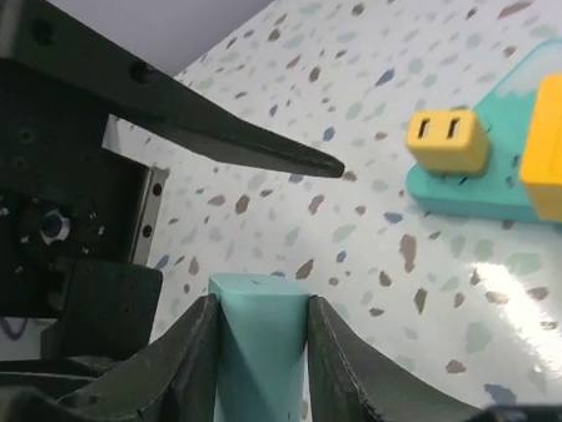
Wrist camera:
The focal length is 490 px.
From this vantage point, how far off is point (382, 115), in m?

around 0.438 meters

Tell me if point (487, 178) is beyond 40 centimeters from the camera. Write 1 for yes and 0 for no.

0

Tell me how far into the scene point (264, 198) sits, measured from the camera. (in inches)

around 17.9 inches

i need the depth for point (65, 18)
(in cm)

around 15.8 centimeters

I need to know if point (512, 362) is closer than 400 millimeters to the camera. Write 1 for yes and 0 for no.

1

